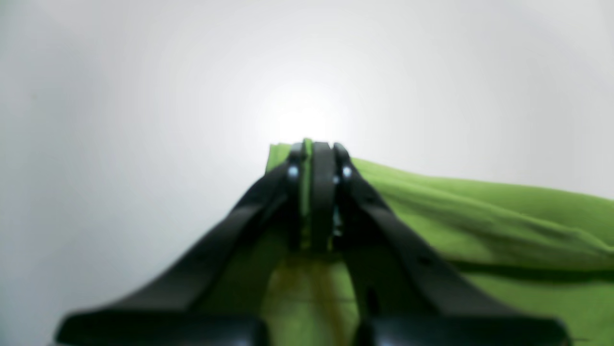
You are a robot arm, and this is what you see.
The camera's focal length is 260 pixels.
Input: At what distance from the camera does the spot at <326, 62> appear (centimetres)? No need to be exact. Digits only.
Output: 19
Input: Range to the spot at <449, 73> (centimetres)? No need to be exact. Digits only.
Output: 19
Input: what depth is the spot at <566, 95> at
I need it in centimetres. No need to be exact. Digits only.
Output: 19
